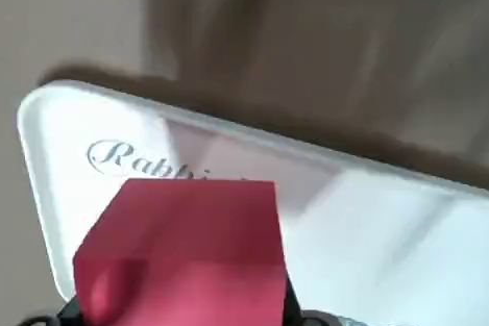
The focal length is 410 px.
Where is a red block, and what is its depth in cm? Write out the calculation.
Pixel: (186, 276)
Endpoints: (75, 287), (286, 287)
Apparent span = 286 − 75 = 211 px
True span ≈ 5.9 cm
Distance from the camera = focal length × true span / apparent span = 410 × 5.9 / 211 = 11.5 cm
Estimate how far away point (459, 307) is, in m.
0.219
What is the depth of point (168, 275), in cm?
11.3
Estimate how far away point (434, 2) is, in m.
0.127
